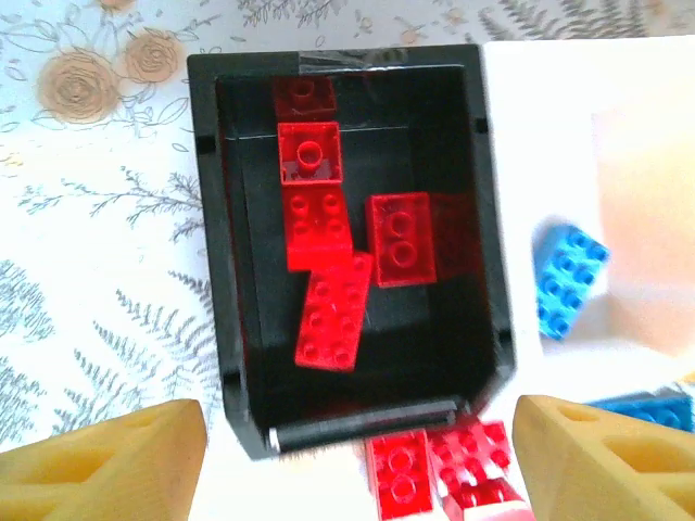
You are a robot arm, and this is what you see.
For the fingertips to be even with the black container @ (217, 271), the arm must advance 7 cm.
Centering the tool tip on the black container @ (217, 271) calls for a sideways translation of 5 cm to the left.
